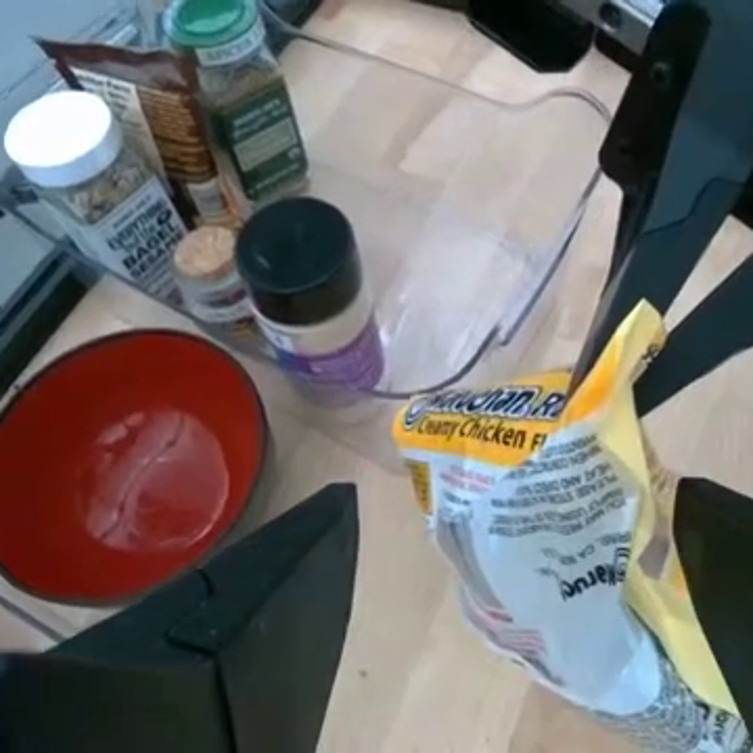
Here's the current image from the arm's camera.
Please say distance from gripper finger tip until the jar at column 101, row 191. That's about 266 mm.
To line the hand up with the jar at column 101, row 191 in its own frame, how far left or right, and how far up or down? Move 163 mm left and 34 mm up.
